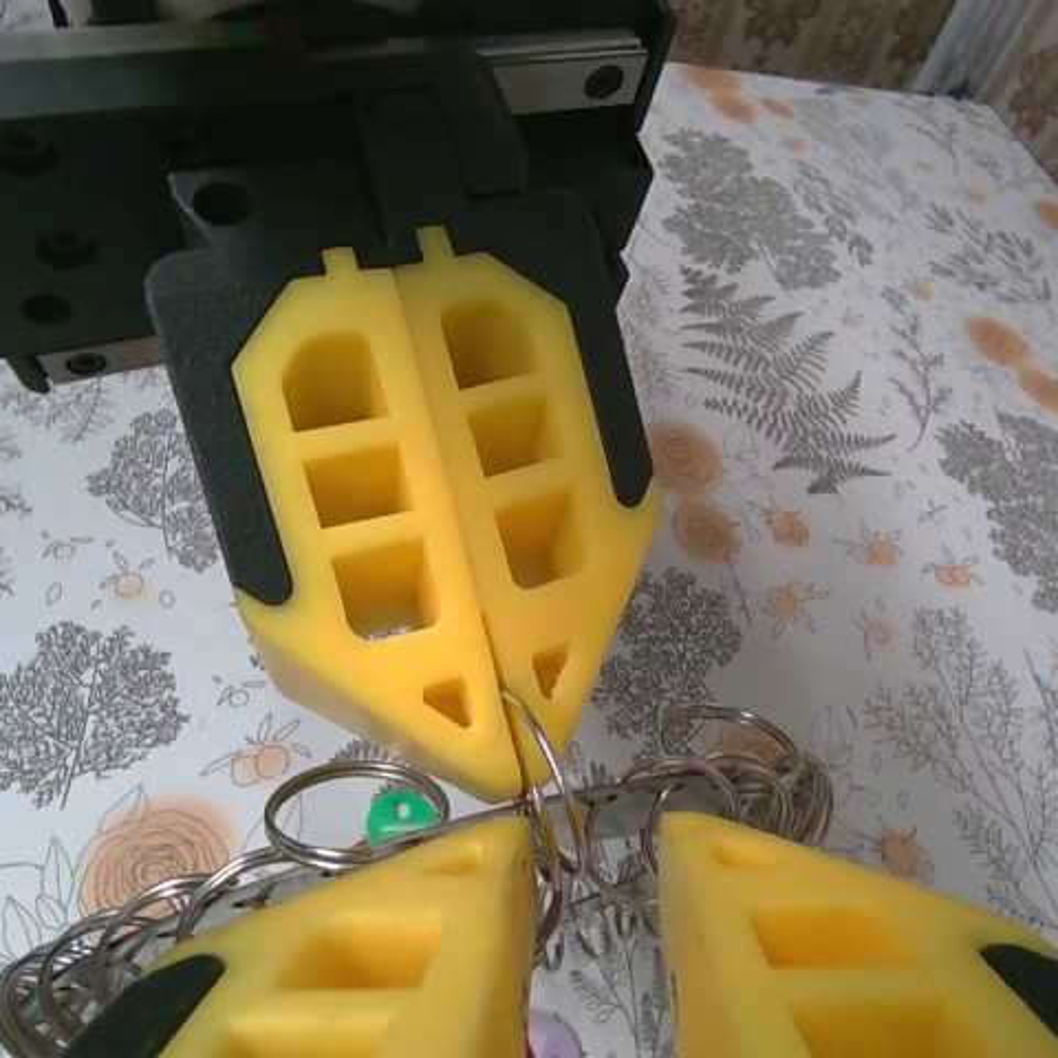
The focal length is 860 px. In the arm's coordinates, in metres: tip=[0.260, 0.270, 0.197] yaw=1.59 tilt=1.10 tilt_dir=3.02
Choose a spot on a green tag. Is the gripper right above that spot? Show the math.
Green tag: pixel (397, 814)
Where the gripper would land: (427, 1048)
Error right in the image ~ -0.015 m
Error up in the image ~ 0.061 m
Image right, in the arm's axes = (cos(yaw), sin(yaw)) = (cos(1.59), sin(1.59)) = (-0.019, 1.000)
Image up, in the arm's axes = (-sin(yaw), cos(yaw)) = (-1.000, -0.019)
Move = error right * image right + error up * image up = -0.015 * (-0.019, 1.000) + 0.061 * (-1.000, -0.019) = (-0.061, -0.016) m
Goal = tip + move = (0.260, 0.270) + (-0.061, -0.016) = (0.199, 0.254) m
Distance to move = sqrt((-0.061)**2 + (-0.016)**2) = 0.063 m
Lined up (within 0.02 m)? 0.063 >= 0.02, so no
